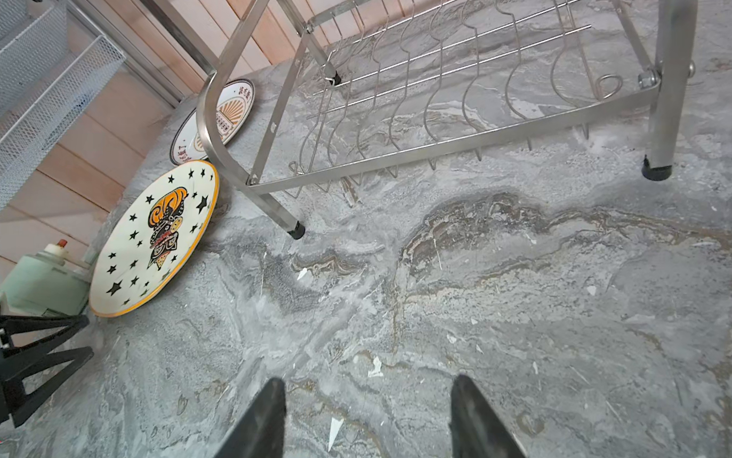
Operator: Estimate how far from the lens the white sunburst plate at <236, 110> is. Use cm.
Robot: 58.5
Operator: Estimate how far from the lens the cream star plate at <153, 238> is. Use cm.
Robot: 50.4
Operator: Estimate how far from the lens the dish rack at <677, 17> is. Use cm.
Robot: 16.0
